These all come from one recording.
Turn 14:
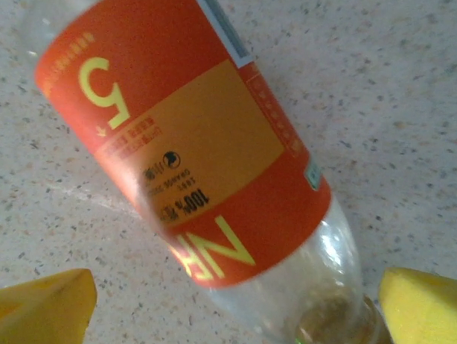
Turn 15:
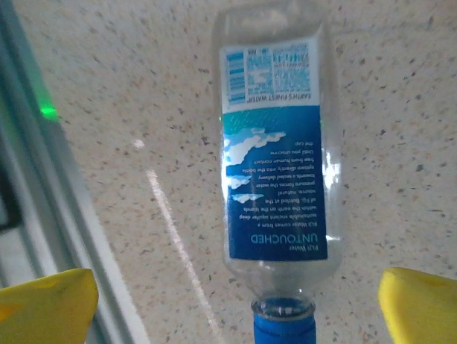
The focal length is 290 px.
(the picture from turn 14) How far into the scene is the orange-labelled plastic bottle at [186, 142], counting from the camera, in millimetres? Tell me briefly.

That's 67 millimetres.

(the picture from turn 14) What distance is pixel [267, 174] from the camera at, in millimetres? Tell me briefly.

It's 74 millimetres away.

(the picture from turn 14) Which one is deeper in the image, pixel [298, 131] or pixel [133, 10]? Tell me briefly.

Pixel [298, 131] is the more distant one.

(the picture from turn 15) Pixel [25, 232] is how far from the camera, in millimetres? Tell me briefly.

The depth is 203 millimetres.

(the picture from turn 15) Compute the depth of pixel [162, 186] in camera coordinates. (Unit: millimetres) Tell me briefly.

About 183 millimetres.

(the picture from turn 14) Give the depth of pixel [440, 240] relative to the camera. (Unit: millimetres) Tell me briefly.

It's about 131 millimetres away.

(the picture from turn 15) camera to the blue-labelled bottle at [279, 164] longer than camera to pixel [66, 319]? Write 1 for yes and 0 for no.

1

